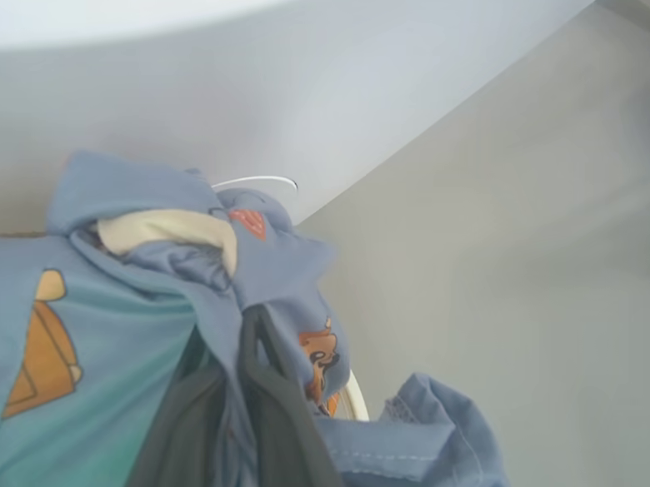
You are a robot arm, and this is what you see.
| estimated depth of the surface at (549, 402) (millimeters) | 566 |
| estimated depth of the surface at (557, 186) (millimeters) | 807 |
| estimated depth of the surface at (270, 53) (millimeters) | 153 |
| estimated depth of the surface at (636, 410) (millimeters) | 658 |
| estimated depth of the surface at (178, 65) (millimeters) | 140 |
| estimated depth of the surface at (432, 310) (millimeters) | 520 |
